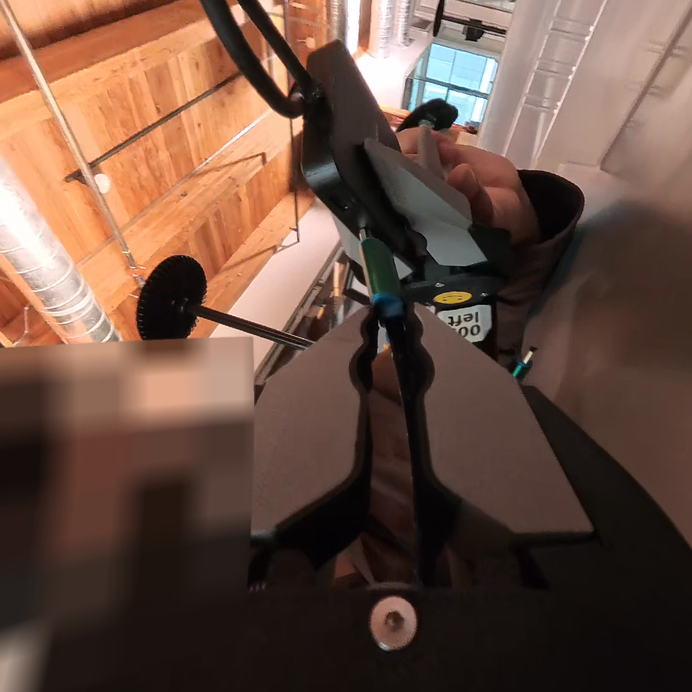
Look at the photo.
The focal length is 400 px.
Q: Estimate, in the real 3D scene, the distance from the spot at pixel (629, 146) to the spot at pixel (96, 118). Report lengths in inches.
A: 140.4 inches
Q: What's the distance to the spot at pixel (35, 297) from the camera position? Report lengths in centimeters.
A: 219.5 centimeters
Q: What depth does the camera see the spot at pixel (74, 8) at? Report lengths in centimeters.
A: 261.3 centimeters
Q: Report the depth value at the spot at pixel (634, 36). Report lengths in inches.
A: 9.3 inches
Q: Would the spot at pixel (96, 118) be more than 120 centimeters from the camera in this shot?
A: yep
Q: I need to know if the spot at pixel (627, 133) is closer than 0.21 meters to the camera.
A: nope
